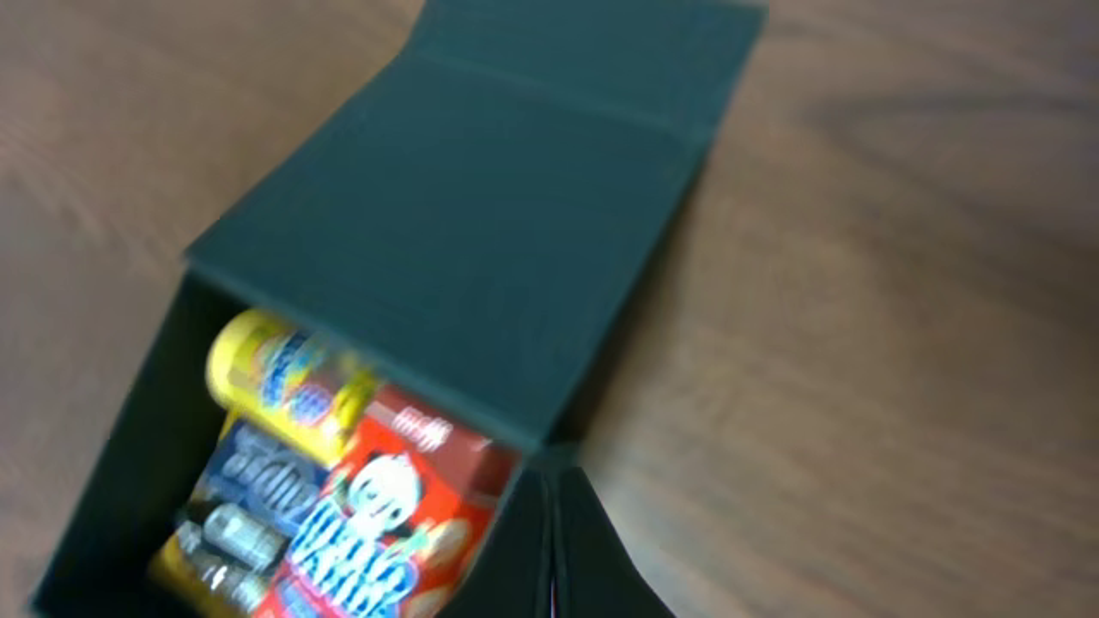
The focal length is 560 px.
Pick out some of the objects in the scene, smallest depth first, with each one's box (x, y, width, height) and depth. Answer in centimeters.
- red snack box: [254, 386, 263, 232], 21.0 cm
- yellow cylindrical container: [208, 309, 168, 158], 24.8 cm
- dark green box: [33, 0, 729, 616], 26.9 cm
- dark blue package: [196, 419, 132, 118], 27.2 cm

